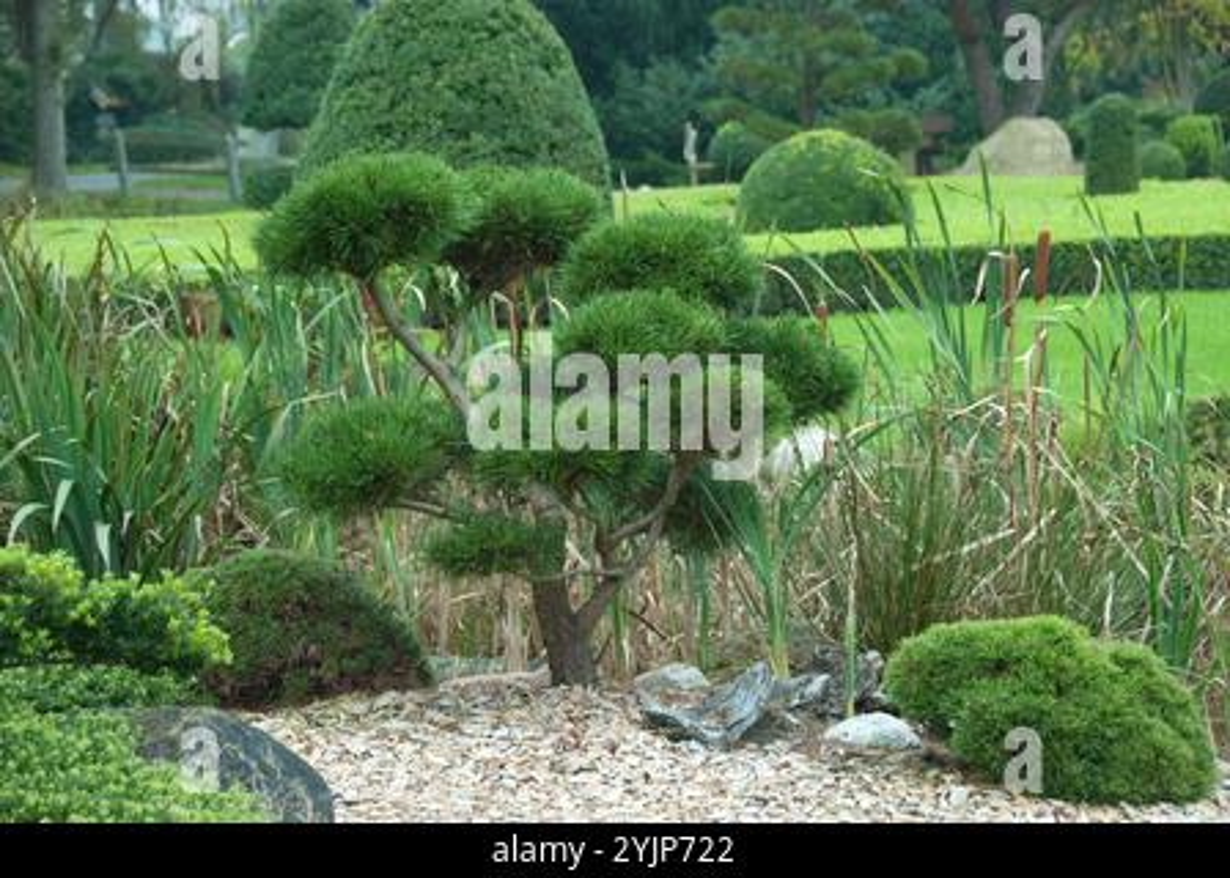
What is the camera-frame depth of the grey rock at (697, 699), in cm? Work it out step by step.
Opposite edges: (635, 704), (773, 701)
Real span across the line of sight ≈ 30.7 cm
Span in the image = sqrt((773 - 635)^2 + (704 - 701)^2) = 138 px
Focal length ≈ 2280 px
Depth = focal length * real span / span in the image = 2280 * 30.7 / 138 = 507.2 cm
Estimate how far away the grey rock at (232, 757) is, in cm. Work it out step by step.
Opposite edges: (132, 714), (334, 806)
Real span across the line of sight ≈ 40.9 cm
Span in the image = sqrt((334 - 132)^2 + (806 - 714)^2) = 222 px
Depth = focal length * real span / span in the image = 2280 * 40.9 / 222 = 420.1 cm
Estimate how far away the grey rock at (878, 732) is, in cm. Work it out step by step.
Opposite edges: (822, 736), (921, 738)
Real span across the line of sight ≈ 21.7 cm
Span in the image = sqrt((921 - 822)^2 + (738 - 736)^2) = 99 px
Depth = focal length * real span / span in the image = 2280 * 21.7 / 99 = 499.8 cm
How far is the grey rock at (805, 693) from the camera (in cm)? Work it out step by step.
Opposite edges: (774, 695), (830, 687)
Real span across the line of sight ≈ 13.1 cm
Span in the image = sqrt((830 - 774)^2 + (695 - 687)^2) = 57 px
Depth = focal length * real span / span in the image = 2280 * 13.1 / 57 = 524.0 cm
